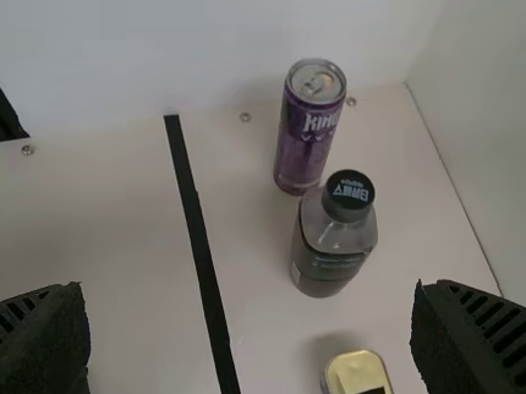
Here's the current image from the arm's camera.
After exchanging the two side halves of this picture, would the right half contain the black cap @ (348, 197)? no
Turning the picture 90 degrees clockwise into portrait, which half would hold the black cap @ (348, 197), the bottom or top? bottom
